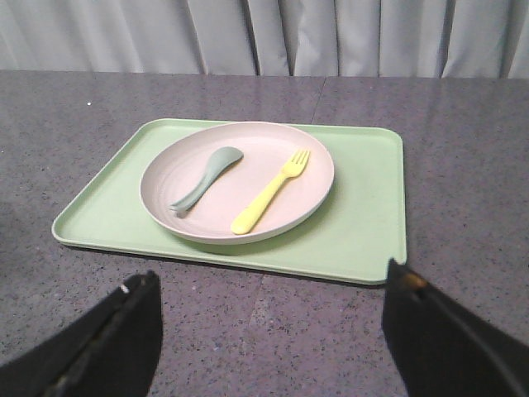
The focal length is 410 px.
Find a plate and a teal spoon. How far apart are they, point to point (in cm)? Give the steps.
Plate: at (267, 144), depth ≈ 55.0 cm
Teal spoon: at (225, 156), depth ≈ 52.1 cm
Gap across the image ≈ 5.8 cm
Depth gap = 55.0 - 52.1 = 2.9 cm
Distance = √(gap across the image² + depth gap²) = √(5.8² + 2.9²) = 6.5 cm
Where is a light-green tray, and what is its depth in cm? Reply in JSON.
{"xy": [348, 241], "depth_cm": 41.0}
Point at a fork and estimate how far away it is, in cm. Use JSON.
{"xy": [293, 169], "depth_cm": 50.2}
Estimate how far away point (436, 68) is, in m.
0.70
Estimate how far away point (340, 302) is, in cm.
35.9
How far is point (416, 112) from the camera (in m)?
0.61
